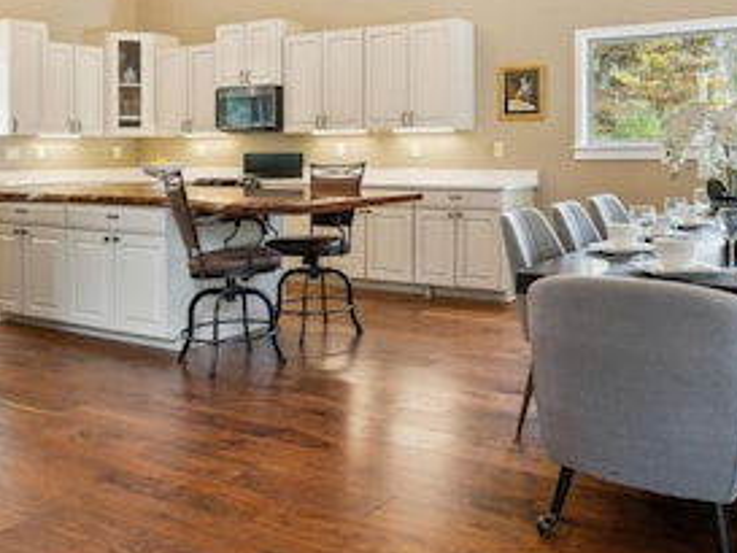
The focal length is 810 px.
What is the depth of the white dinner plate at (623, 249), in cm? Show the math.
Edges: (588, 247), (651, 249)
True span ≈ 25.8 cm
Span in pixels = √((651 − 588)² + (249 − 247)²) = 63 px
Depth = focal length × true span / span in pixels = 810 × 25.8 / 63 = 331.7 cm
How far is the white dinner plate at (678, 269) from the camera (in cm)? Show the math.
Edges: (642, 268), (722, 270)
True span ≈ 26.8 cm
Span in pixels = √((722 − 642)² + (270 − 268)²) = 80 px
Depth = focal length × true span / span in pixels = 810 × 26.8 / 80 = 271.4 cm
